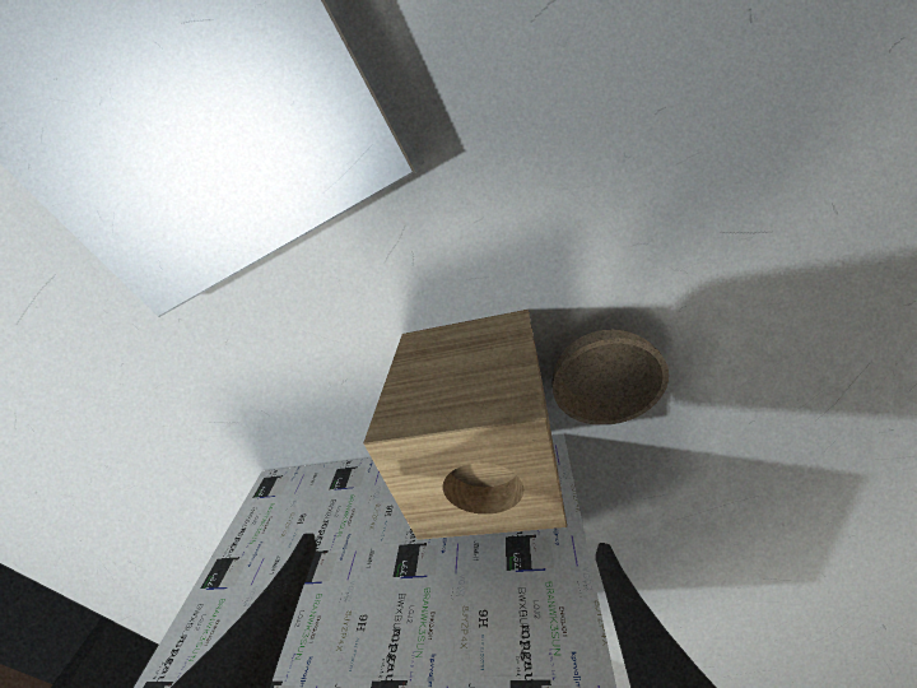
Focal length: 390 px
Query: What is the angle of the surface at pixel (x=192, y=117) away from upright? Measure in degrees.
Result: 90°
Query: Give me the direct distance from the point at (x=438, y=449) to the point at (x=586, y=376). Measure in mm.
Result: 100 millimetres
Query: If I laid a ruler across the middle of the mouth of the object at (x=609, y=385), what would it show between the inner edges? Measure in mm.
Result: 48 millimetres
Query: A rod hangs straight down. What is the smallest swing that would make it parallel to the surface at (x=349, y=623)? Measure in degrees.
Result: 0°
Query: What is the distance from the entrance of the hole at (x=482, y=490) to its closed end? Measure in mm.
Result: 13 millimetres
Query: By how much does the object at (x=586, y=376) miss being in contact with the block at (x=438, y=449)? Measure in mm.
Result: 4 millimetres
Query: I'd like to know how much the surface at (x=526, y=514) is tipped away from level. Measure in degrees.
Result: 0°
